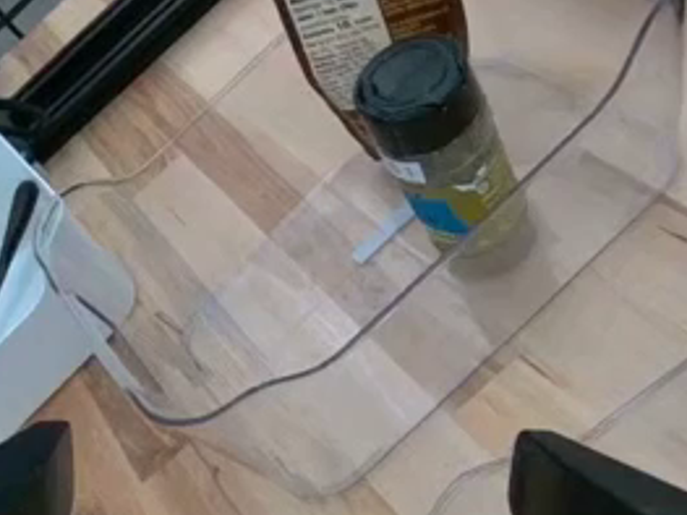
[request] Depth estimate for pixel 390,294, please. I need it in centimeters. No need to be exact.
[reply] 42 cm
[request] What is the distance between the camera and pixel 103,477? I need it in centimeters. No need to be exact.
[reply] 42 cm
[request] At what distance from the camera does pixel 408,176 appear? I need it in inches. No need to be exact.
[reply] 14 in
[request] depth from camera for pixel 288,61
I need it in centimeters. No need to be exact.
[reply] 55 cm
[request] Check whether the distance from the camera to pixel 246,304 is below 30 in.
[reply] Yes
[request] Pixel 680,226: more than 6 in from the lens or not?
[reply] Yes
